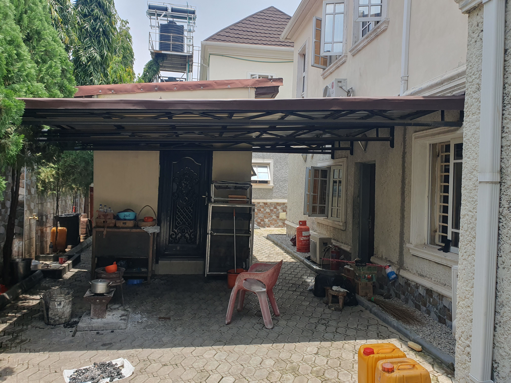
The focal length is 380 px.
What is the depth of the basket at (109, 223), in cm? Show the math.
Edge pixels: (95, 222), (115, 223)
Actual size ≈ 33.6 cm
Size in the image = √((115 - 95)² + (223 - 222)²) = 20 px
Distance = focal length · actual size / size in the image = 380 · 33.6 / 20 = 638.4 cm
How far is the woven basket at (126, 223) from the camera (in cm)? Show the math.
Edge pixels: (115, 223), (135, 224)
Actual size ≈ 32.8 cm
Size in the image = √((135 - 115)² + (224 - 223)²) = 20 px
Distance = focal length · actual size / size in the image = 380 · 32.8 / 20 = 623.2 cm
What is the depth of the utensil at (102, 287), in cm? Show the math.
Edge pixels: (90, 282), (111, 281)
Actual size ≈ 25.0 cm
Size in the image = √((111 - 90)² + (282 - 281)²) = 21 px
Distance = focal length · actual size / size in the image = 380 · 25.0 / 21 = 452.4 cm
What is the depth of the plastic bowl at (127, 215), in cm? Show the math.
Edge pixels: (116, 214), (136, 214)
Actual size ≈ 33.4 cm
Size in the image = 136 - 116 = 20 px
Distance = focal length · actual size / size in the image = 380 · 33.4 / 20 = 634.6 cm
